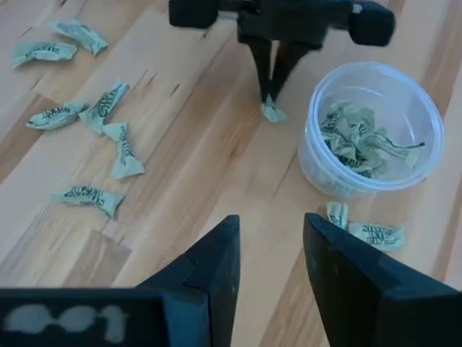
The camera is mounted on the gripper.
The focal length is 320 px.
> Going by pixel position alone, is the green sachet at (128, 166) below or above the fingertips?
above
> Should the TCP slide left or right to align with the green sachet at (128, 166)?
left
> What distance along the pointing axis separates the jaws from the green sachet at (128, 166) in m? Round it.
about 0.17 m
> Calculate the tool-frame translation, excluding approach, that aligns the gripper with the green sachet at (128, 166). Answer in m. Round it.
left: 0.12 m, then down: 0.04 m
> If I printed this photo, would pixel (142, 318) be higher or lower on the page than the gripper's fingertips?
lower
